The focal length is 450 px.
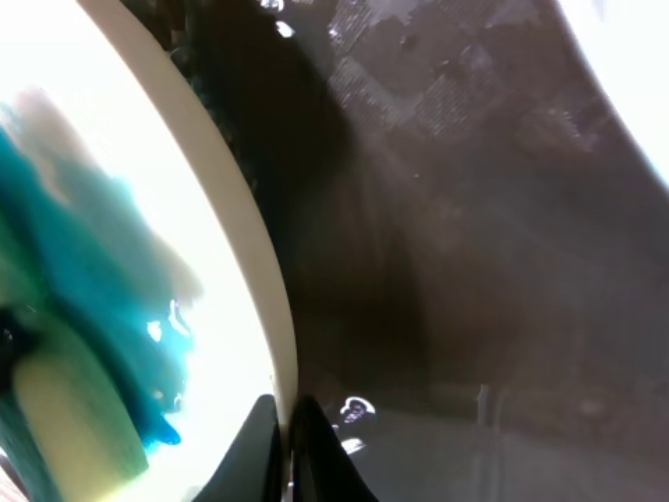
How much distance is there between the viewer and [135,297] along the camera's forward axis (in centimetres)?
10.6

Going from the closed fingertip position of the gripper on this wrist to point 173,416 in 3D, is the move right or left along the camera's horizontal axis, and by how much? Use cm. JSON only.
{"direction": "left", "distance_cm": 3.5}

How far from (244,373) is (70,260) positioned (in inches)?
2.10

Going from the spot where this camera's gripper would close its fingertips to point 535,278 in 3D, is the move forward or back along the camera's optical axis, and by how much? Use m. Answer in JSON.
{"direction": "back", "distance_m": 0.023}

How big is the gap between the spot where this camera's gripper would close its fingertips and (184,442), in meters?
0.048

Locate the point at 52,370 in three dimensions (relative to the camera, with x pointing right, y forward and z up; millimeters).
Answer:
(-80, 120, -34)

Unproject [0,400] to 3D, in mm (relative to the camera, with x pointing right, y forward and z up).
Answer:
(-95, 119, -43)

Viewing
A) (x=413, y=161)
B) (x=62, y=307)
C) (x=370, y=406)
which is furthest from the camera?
(x=62, y=307)

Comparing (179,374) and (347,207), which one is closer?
(347,207)

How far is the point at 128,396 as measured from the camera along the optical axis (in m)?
0.124

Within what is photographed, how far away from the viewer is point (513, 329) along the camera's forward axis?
0.249 ft

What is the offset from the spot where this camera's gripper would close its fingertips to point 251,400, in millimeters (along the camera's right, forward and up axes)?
(-10, 14, -2)

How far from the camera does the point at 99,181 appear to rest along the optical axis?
9.5 centimetres

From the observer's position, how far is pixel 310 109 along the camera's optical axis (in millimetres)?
74

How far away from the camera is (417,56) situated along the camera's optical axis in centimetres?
6.4

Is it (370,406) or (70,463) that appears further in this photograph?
(70,463)

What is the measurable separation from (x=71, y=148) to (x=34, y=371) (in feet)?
0.226

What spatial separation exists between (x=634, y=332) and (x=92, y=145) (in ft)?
0.335

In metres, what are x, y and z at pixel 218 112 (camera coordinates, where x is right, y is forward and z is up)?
(-0.022, 0.081, 0.026)

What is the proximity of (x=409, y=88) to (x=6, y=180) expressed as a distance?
10.1 cm

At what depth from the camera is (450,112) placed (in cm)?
6.6

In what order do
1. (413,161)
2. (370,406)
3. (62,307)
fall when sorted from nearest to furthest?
(413,161)
(370,406)
(62,307)

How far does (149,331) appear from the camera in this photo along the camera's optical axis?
11.0cm

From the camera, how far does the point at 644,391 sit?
0.072 m

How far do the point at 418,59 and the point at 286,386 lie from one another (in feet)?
0.201

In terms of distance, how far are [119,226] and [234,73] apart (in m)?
0.046
